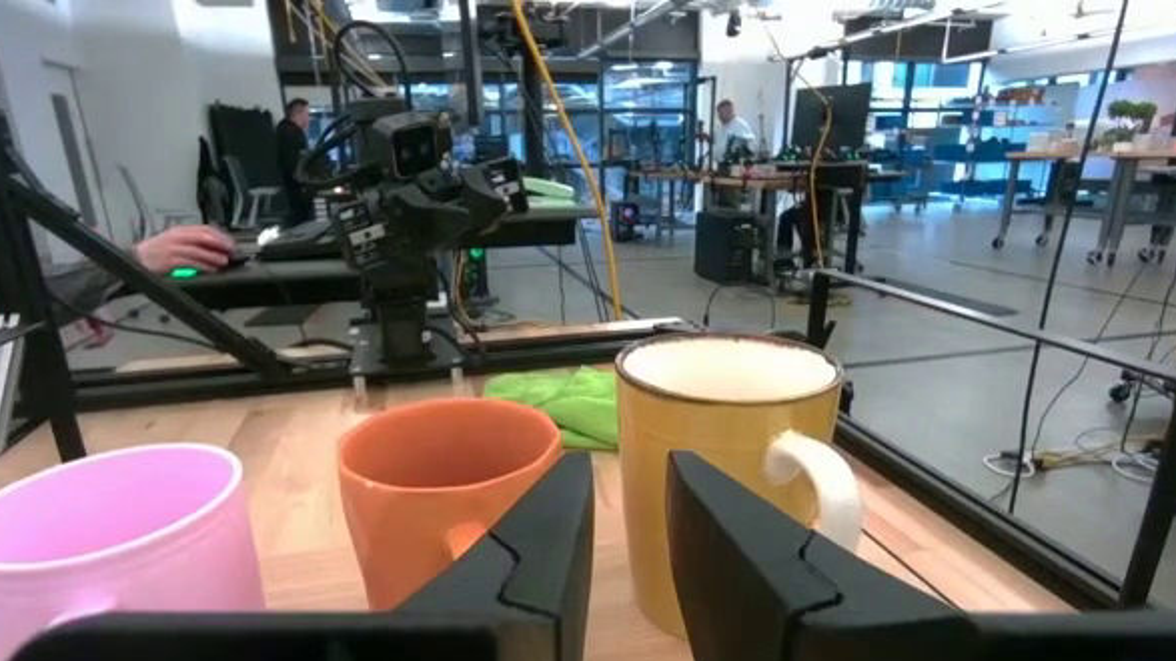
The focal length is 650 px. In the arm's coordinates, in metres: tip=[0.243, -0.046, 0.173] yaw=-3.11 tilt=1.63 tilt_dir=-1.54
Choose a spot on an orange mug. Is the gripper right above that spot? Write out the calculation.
Orange mug: at (445, 457)
Spot straight below the gripper: below the picture
Gap right in the picture ≈ -0.072 m
Gap up in the picture ≈ 0.176 m
Picture right, in the arm's axes = (cos(yaw), sin(yaw)) = (cos(-3.11), sin(-3.11)) = (-1.000, -0.032)
Picture up, in the arm's axes = (-sin(yaw), cos(yaw)) = (0.032, -1.000)
Move = gap right * picture right + gap up * picture up = -0.072 * (-1.000, -0.032) + 0.176 * (0.032, -1.000) = (0.078, -0.174) m
New position = tip + move = (0.243, -0.046) + (0.078, -0.174) = (0.321, -0.220) m
Length of the move = sqrt(0.078^2 + (-0.174)^2) = 0.191 m
Lined up (within 0.02 m)? 0.191 >= 0.02, so no
